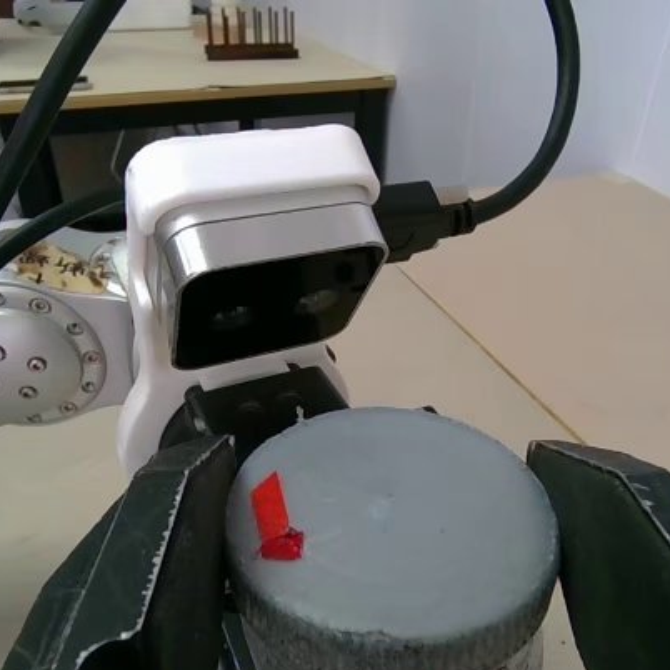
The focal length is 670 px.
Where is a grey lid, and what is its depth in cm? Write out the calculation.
Pixel: (420, 582)
Edges: (229, 549), (557, 549)
Span in pixels = 557 - 229 = 328 px
True span ≈ 4.2 cm
Depth = focal length * true span / span in pixels = 670 * 4.2 / 328 = 8.6 cm
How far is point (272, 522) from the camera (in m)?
0.088
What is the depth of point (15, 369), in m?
0.205
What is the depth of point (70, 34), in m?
0.117
